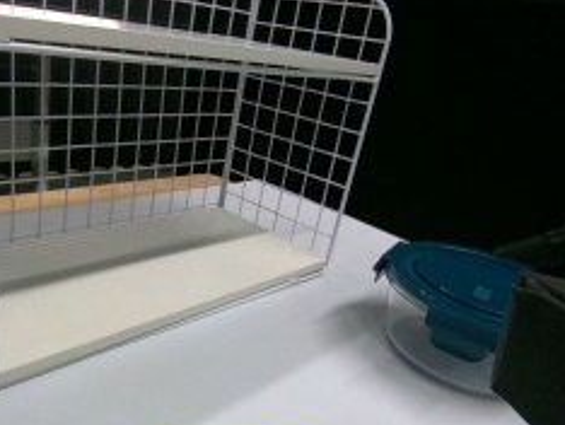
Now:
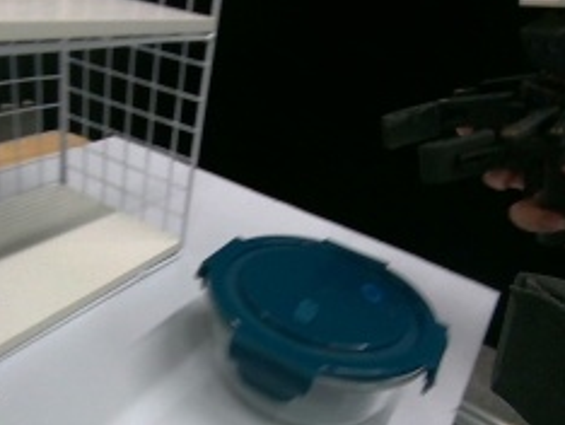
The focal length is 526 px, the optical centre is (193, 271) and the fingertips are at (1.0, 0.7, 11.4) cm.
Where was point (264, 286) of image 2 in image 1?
[440, 273]
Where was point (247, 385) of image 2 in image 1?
[433, 350]
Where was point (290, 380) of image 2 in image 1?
[480, 338]
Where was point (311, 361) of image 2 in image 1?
[494, 323]
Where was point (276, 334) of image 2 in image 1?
[460, 305]
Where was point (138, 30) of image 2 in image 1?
[314, 65]
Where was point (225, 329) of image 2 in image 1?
[414, 300]
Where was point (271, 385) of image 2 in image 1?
[459, 346]
